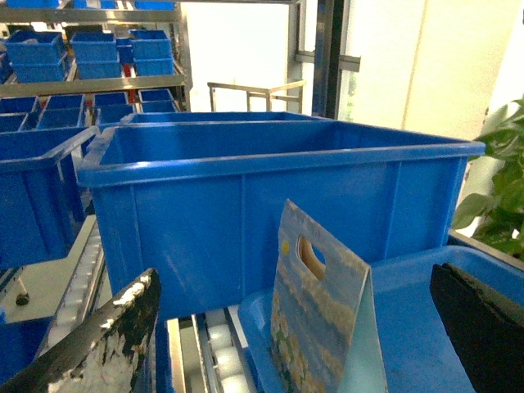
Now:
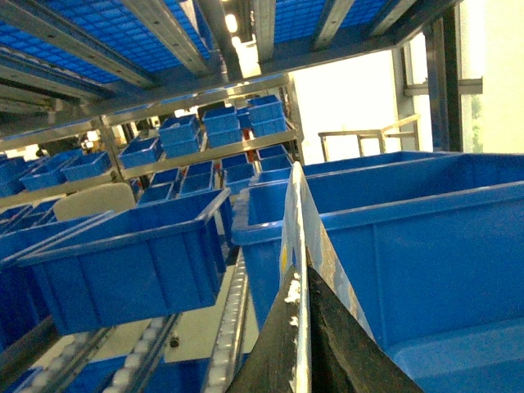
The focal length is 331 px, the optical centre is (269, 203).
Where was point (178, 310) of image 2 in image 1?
[16, 264]
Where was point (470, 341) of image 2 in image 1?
hidden
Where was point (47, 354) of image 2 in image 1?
out of view
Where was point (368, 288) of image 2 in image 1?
[232, 239]
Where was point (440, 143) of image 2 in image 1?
[318, 110]
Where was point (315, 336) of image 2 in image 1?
on the gripper
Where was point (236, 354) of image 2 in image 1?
[87, 309]
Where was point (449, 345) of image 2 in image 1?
hidden
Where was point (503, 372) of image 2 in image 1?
hidden
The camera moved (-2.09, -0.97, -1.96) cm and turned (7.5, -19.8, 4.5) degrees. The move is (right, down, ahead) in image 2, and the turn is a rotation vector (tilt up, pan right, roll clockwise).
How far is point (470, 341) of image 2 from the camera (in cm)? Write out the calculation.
Same point in image 1: hidden, so can't triangulate
Estimated depth ≈ 35.2 cm
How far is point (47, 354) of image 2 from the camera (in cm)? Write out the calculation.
Same point in image 1: out of view, so can't triangulate
Estimated depth ≈ 62.4 cm
